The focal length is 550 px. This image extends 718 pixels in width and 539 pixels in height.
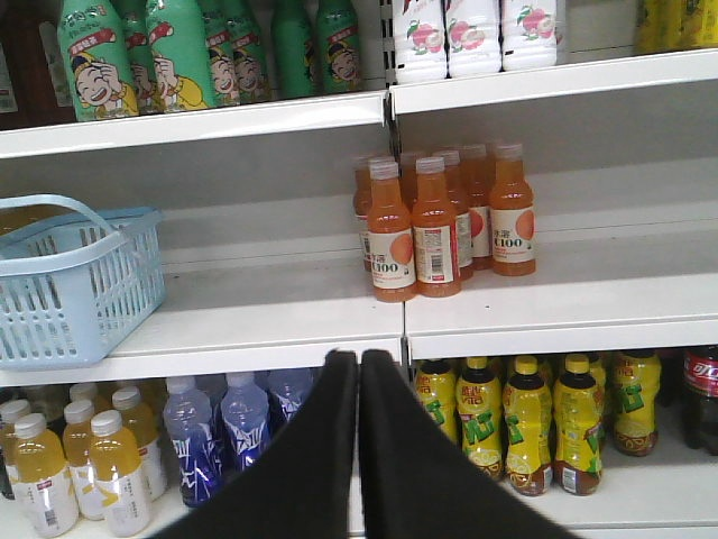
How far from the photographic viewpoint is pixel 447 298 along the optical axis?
0.783 m

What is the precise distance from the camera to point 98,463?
79.1 centimetres

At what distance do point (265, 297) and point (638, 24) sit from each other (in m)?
0.709

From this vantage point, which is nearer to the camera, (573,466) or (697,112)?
(573,466)

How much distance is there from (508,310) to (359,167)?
318 millimetres

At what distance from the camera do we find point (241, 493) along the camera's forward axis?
0.218 ft

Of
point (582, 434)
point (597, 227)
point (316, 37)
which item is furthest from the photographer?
point (597, 227)

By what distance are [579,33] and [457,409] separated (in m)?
0.616

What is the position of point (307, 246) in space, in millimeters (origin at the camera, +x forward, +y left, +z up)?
(1021, 87, 14)

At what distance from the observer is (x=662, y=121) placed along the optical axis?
0.904m

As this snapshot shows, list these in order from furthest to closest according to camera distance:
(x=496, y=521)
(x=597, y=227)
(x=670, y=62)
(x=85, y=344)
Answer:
(x=597, y=227)
(x=85, y=344)
(x=670, y=62)
(x=496, y=521)

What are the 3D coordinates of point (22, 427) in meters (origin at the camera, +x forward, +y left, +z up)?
(0.803, 0.476, -0.248)

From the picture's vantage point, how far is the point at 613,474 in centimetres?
82.5

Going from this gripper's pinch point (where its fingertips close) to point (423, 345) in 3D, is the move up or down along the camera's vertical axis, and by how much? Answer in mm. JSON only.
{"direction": "down", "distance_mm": 83}

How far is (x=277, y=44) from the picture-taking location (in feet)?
2.882

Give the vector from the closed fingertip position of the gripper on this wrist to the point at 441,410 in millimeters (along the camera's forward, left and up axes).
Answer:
(724, -131, -208)

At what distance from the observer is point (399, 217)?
2.501 feet

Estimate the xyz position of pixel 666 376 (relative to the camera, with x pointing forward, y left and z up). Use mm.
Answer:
(903, -505, -199)

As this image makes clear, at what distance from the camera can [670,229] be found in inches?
37.12

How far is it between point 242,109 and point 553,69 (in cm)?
33.0

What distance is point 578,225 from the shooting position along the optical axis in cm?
96.5

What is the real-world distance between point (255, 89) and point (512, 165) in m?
0.396

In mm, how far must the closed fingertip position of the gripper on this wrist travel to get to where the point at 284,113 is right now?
527

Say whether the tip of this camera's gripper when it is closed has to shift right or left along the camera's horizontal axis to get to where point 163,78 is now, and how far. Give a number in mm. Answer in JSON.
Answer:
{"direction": "left", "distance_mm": 224}

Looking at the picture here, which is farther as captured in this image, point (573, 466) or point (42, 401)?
point (42, 401)

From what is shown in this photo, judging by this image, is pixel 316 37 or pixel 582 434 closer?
pixel 582 434
